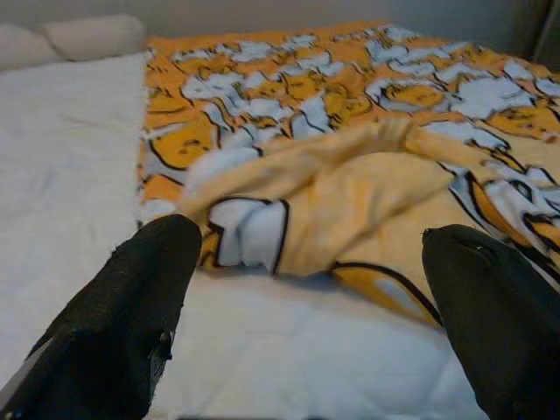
distance from the surface at column 125, row 255 to the surface at column 264, row 230? A rough figure will do.
about 262 mm
Identify whichever of the surface at column 491, row 148 and the surface at column 534, row 211 lies farther from the camera.
the surface at column 491, row 148
Depth check: which is nearer the camera, the surface at column 264, row 230 or the surface at column 125, row 255?
the surface at column 125, row 255
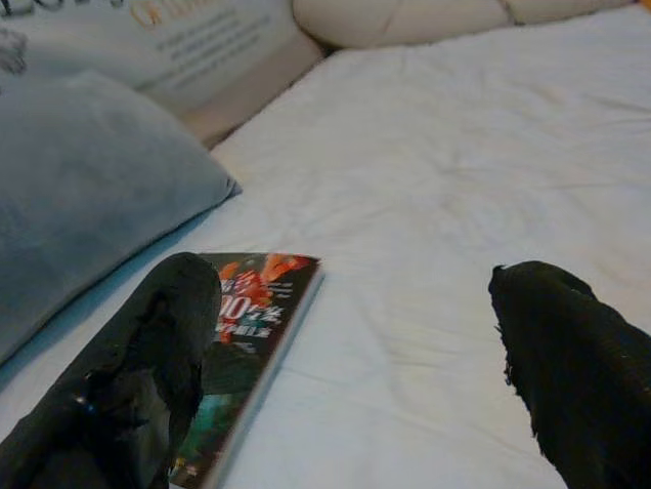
distance from the surface at column 382, row 25 to the surface at column 313, row 173? A rough figure will do.
about 611 mm
Identify whichever of the surface at column 313, row 173 and the surface at column 26, row 308 lies farther from the camera.
the surface at column 313, row 173
Depth check: which is nearer the camera, the surface at column 493, row 163 or the surface at column 382, row 25?
the surface at column 493, row 163
